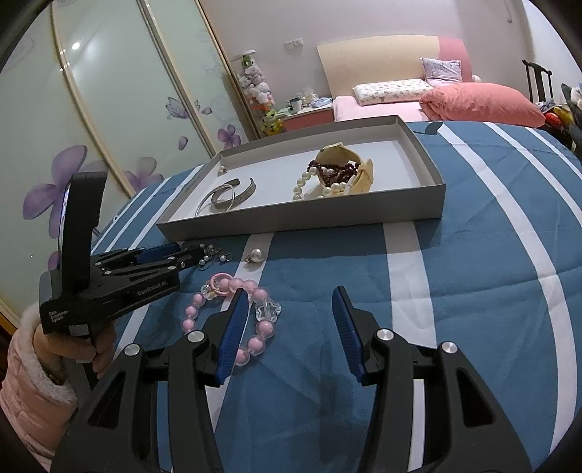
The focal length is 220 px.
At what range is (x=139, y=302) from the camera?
0.404 feet

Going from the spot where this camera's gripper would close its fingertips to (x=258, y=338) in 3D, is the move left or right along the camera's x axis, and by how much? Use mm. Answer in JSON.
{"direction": "left", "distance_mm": 22}

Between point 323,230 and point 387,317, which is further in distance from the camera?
point 323,230

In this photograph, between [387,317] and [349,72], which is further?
[349,72]

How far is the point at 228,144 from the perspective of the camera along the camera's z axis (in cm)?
174.3

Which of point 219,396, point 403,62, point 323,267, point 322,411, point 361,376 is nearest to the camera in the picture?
point 361,376

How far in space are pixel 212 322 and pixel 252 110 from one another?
2.252 m

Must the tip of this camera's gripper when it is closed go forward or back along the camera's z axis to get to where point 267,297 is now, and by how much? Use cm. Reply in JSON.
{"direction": "forward", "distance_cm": 3.0}

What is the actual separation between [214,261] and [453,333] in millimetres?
214

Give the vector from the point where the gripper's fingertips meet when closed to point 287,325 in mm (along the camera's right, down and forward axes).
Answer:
(-4, 25, 15)

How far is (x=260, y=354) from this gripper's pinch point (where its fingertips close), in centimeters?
4.8

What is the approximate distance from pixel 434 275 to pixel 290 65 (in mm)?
2234

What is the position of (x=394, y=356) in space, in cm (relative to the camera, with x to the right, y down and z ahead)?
(3.5, 4.1, 6.2)

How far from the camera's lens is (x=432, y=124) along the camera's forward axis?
0.986 feet

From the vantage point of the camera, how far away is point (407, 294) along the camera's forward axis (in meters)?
0.130

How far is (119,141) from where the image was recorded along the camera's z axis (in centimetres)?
81.8

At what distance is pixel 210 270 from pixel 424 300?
188 mm

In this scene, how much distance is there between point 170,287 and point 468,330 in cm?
20.5

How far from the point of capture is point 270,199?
0.873 ft

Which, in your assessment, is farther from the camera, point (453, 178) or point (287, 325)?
point (453, 178)

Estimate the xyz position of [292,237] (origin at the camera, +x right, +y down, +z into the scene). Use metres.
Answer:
(0.001, 0.002, 0.207)

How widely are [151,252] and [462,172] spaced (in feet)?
1.173

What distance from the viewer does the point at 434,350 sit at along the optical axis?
2.62 inches

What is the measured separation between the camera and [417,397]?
83 millimetres

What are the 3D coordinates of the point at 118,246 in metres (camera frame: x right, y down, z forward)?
(-0.344, 0.022, 0.351)

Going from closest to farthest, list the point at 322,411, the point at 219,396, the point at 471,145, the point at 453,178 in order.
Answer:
the point at 322,411 < the point at 219,396 < the point at 453,178 < the point at 471,145

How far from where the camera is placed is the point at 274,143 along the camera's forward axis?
1.169 feet
